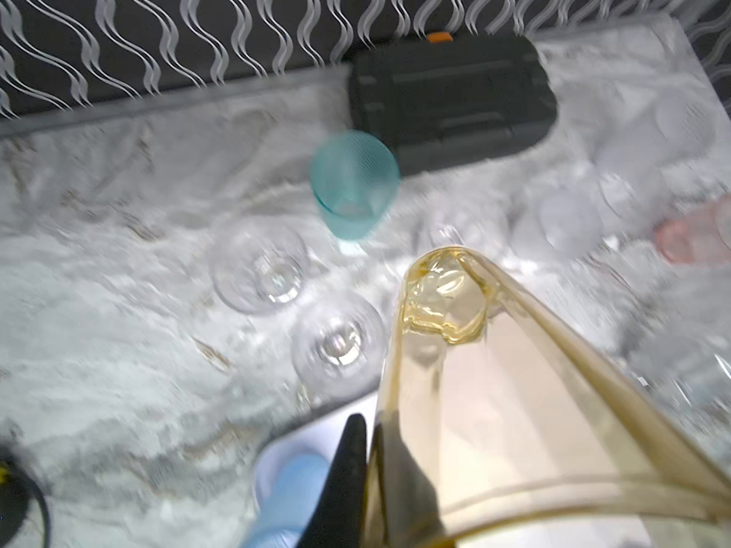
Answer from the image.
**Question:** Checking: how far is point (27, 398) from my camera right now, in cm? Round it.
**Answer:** 32

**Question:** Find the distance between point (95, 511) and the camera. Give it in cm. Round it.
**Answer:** 31

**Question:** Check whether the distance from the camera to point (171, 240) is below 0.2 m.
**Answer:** no

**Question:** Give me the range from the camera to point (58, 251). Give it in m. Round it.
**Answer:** 0.35

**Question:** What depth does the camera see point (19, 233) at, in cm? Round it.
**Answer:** 35

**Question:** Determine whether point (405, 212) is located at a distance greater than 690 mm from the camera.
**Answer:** no

